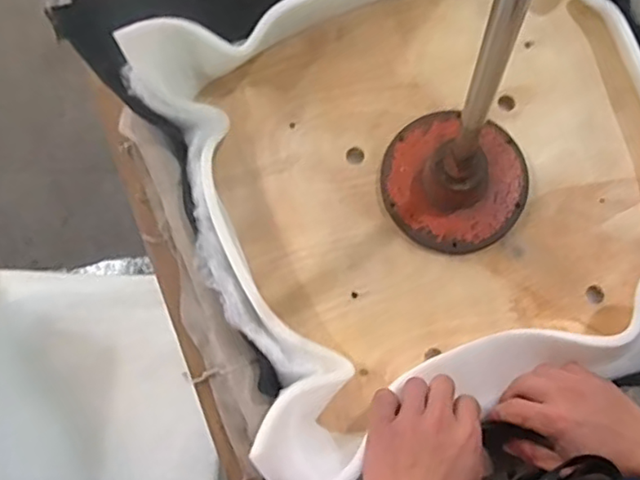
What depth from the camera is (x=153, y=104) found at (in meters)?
0.593

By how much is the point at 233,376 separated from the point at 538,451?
0.914 feet

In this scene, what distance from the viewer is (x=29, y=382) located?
141.4 cm

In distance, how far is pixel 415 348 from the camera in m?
0.563

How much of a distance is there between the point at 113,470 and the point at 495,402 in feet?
3.826

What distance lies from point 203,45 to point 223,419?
0.365 metres

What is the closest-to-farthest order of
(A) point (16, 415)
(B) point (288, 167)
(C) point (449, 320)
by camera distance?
(C) point (449, 320) → (B) point (288, 167) → (A) point (16, 415)

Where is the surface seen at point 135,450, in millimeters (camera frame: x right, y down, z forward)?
(-411, 487, 1448)

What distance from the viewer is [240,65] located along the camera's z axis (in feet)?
2.075

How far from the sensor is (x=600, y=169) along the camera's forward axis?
596 mm

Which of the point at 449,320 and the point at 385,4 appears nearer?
the point at 449,320

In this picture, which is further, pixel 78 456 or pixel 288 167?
pixel 78 456

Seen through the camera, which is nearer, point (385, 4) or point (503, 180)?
point (503, 180)

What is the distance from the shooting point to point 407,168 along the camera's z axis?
594 millimetres

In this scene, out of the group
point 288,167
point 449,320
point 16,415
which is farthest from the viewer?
point 16,415

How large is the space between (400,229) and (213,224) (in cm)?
17.6

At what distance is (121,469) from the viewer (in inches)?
56.36

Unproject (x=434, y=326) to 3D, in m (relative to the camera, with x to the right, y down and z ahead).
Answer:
(0.113, 0.083, 0.565)

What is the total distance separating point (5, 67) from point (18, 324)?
86.1 cm

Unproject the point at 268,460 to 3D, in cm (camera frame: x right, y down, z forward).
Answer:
(-3.3, 15.7, 43.2)

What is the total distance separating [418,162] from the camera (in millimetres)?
593

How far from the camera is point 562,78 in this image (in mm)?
629

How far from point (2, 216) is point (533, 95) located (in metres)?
1.593
